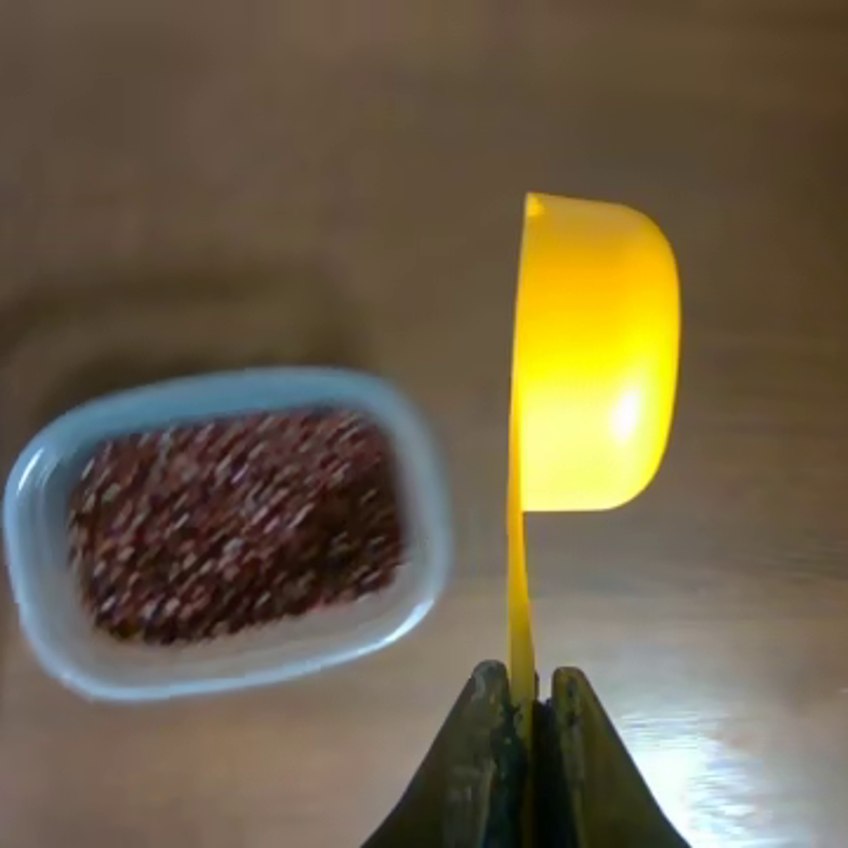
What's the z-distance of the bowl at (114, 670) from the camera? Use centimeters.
It's 29.4 cm away.
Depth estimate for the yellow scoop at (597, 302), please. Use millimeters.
Looks like 123 mm.
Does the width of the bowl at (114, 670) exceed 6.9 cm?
yes
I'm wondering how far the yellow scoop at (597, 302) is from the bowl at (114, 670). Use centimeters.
Close to 27.0 cm.
